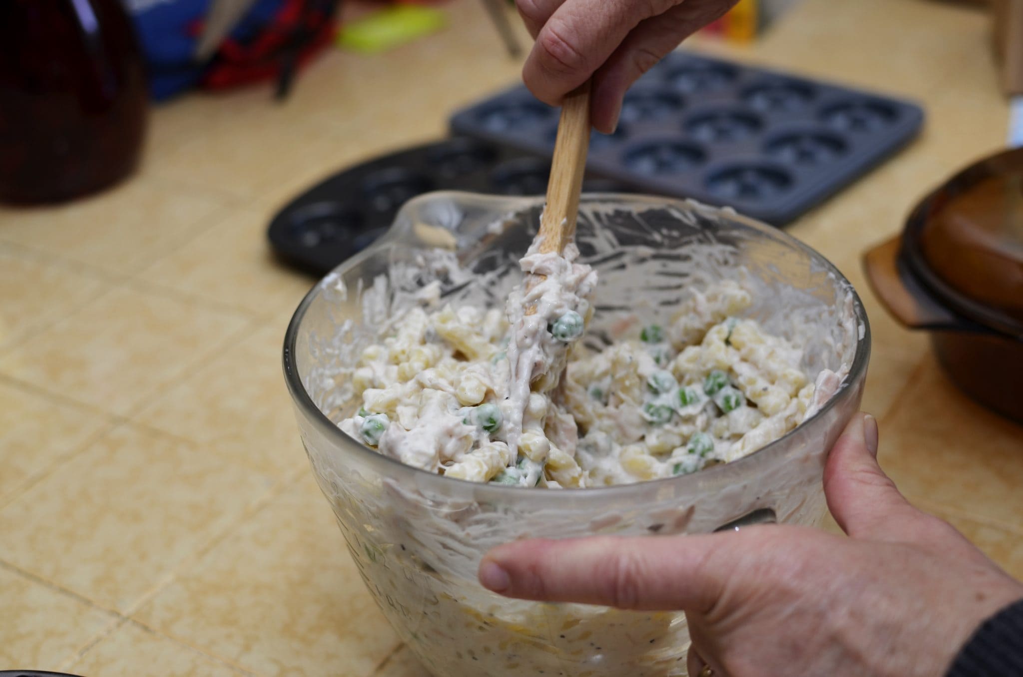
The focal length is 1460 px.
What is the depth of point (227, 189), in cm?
94.2
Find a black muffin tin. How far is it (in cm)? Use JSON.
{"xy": [721, 133], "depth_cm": 92.8}
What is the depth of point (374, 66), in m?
1.14
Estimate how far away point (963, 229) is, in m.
0.62
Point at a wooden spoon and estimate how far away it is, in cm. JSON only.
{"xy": [565, 176], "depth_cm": 54.8}
